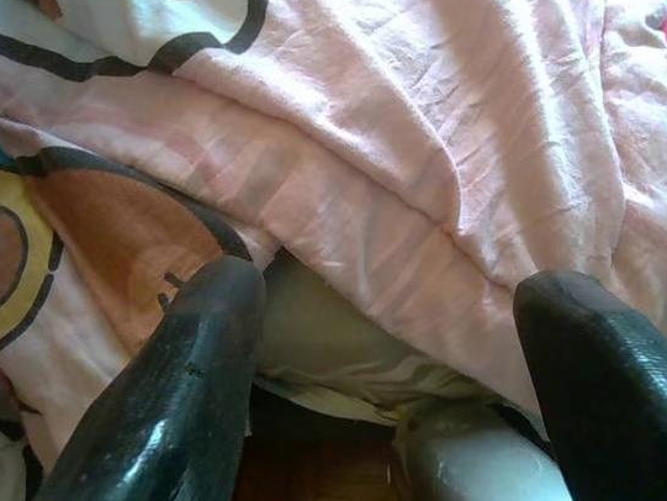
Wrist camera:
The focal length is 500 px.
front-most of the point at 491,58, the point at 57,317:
the point at 57,317
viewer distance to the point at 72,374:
8 inches
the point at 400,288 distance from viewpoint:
10 inches
